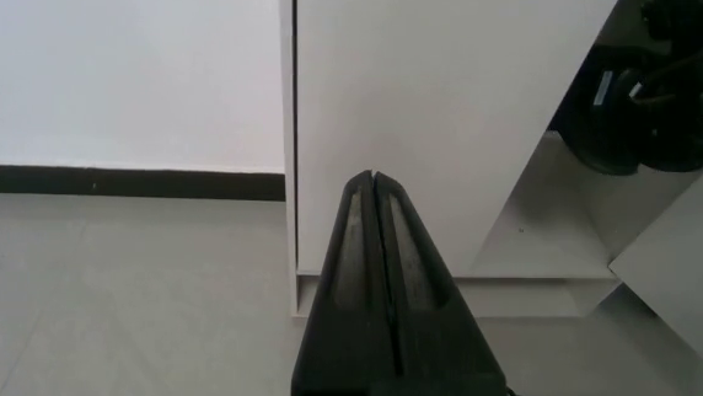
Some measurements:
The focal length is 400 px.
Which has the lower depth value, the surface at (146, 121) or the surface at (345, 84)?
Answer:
the surface at (345, 84)
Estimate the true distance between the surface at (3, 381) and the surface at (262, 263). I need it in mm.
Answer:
approximately 350 mm
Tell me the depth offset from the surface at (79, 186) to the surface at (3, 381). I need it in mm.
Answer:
approximately -166 mm
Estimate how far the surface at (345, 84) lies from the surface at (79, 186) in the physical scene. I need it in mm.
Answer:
approximately 552 mm
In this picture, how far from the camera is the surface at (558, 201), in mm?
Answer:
approximately 581 mm
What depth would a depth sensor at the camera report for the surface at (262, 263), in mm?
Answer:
approximately 615 mm
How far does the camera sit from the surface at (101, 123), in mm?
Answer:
approximately 577 mm
